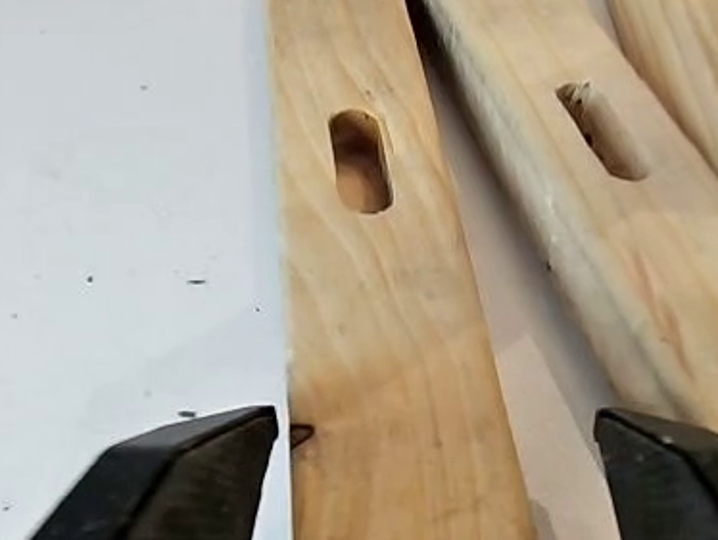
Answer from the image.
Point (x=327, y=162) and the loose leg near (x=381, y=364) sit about 4.9 centimeters from each other.
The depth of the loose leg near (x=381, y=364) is 9.9 centimeters.
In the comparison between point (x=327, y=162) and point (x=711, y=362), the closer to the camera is point (x=711, y=362).
